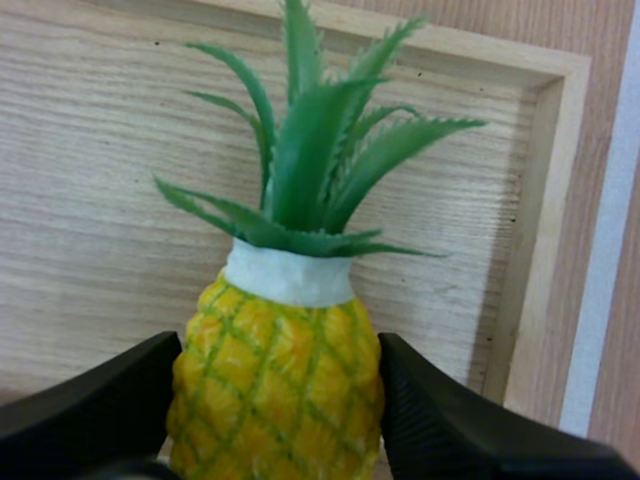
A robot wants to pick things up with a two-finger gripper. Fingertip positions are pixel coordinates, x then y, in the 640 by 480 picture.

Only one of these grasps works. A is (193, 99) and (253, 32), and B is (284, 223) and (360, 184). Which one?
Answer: A

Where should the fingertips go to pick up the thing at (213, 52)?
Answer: [[198, 96], [256, 39]]

